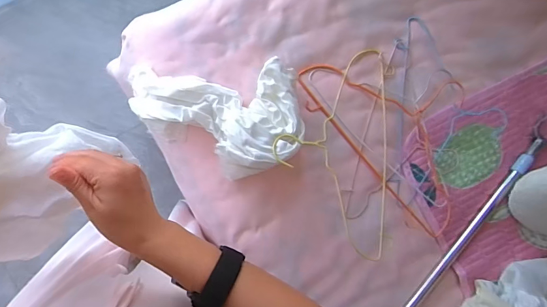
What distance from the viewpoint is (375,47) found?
0.782 metres

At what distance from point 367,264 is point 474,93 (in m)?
0.412

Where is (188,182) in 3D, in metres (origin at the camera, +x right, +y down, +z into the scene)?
(-0.176, 0.059, 0.779)

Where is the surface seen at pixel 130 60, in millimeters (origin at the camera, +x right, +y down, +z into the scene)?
(-289, -187, 747)

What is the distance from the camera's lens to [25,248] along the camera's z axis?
45.4 centimetres

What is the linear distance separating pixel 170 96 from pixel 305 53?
11.26 inches

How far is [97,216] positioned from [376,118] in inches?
23.81

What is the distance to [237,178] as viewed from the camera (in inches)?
29.38

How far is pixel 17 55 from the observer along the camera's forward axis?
1.112 m

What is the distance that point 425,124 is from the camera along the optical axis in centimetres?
82.2

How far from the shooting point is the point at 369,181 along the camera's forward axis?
79.8 cm

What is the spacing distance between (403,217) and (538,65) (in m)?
0.406

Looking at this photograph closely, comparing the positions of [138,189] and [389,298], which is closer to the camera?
[138,189]

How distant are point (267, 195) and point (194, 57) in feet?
1.013

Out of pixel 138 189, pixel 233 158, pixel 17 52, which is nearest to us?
pixel 138 189

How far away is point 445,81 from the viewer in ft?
2.559

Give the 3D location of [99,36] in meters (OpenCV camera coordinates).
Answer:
(-0.544, -0.365, 1.153)

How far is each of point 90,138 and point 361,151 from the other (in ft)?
1.740

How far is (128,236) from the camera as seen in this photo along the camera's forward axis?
33.5 centimetres

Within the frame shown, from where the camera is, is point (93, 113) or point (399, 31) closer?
point (399, 31)

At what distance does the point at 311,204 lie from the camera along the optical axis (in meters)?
0.798

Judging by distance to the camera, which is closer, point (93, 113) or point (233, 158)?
point (233, 158)

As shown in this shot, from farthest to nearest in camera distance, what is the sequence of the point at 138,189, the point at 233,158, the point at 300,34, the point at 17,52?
the point at 17,52 → the point at 300,34 → the point at 233,158 → the point at 138,189
